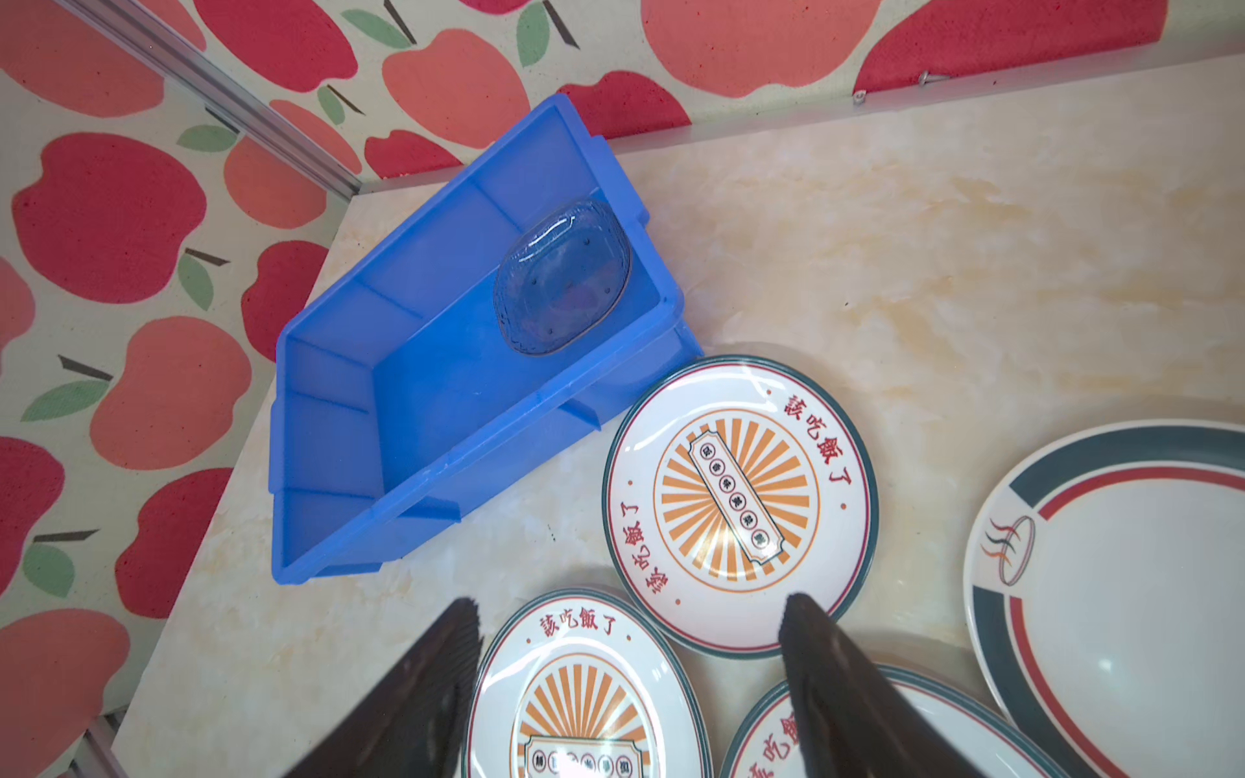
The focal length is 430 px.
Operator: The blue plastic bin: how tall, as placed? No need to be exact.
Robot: 10 cm.
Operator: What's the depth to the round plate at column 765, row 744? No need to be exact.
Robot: 25 cm.
